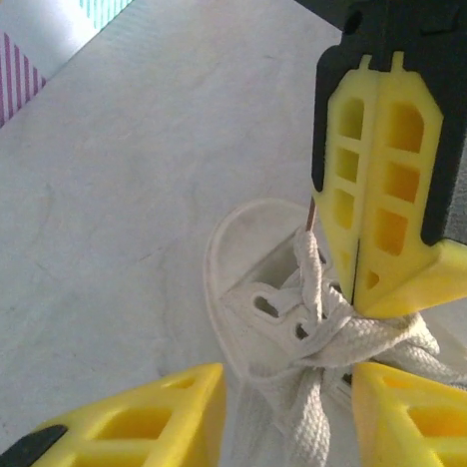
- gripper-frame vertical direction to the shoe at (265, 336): Down
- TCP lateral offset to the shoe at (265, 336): Left 1.0 cm
